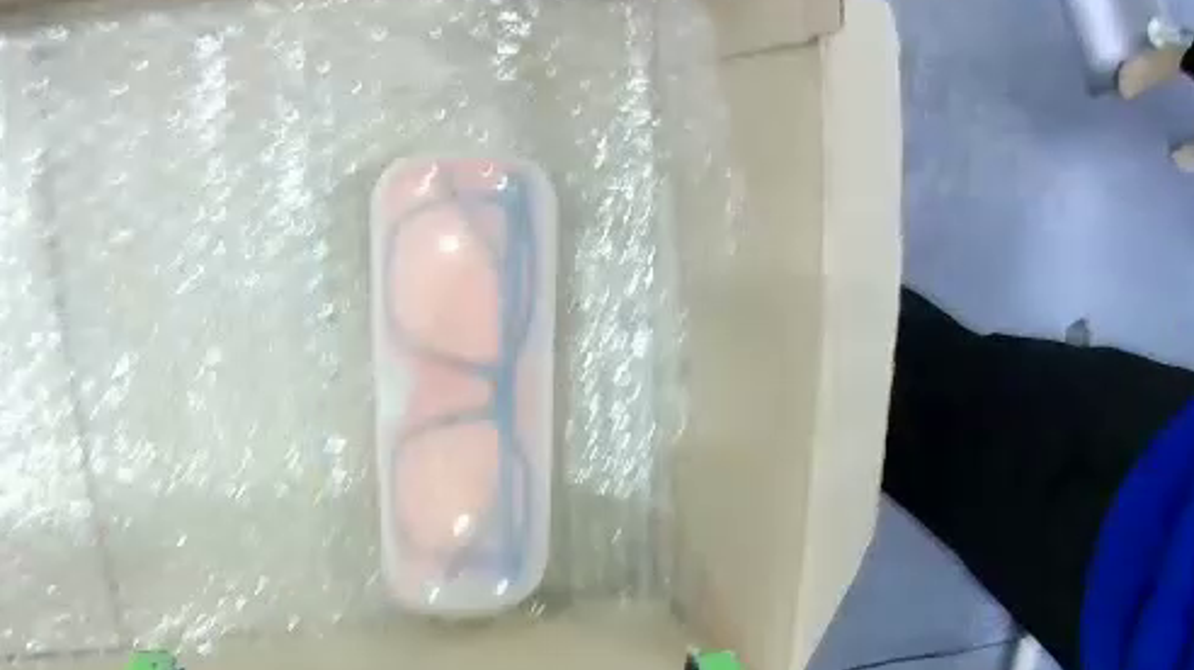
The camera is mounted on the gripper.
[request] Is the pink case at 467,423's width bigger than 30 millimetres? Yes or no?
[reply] yes
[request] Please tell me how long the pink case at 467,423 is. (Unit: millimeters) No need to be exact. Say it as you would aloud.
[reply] one hundred fifty-six millimetres
